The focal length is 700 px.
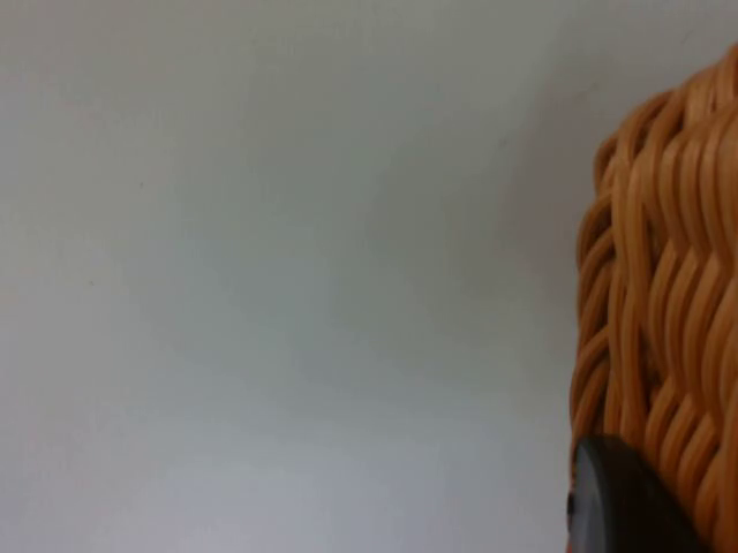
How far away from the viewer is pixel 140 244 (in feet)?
0.795

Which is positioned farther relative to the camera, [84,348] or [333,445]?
[333,445]

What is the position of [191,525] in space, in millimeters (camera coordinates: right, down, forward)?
(-65, 85, 256)

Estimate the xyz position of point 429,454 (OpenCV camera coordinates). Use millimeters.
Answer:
(23, 69, 294)

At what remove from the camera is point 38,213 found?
22.9 cm

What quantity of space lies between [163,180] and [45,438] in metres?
0.094

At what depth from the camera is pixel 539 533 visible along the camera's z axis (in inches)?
12.58

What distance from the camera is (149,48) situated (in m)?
0.240

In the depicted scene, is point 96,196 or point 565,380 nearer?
point 96,196

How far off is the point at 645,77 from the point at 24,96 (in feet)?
0.846

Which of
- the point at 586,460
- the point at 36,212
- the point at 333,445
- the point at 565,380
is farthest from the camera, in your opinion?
the point at 565,380

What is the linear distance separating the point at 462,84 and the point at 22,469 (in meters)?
0.214

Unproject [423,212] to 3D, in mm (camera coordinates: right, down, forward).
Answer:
(20, -31, 285)

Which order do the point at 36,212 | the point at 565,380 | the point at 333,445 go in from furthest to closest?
the point at 565,380
the point at 333,445
the point at 36,212

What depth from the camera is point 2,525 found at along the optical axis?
23.1cm

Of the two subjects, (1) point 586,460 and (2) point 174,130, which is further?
(2) point 174,130

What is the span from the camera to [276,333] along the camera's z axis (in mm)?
264

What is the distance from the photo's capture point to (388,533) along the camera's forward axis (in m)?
0.288

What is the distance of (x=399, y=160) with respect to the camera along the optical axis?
0.280 m

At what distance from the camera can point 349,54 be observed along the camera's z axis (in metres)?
0.268

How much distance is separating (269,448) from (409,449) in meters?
0.059

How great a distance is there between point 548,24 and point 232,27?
13.6 centimetres

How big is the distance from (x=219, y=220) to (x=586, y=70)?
0.575 feet
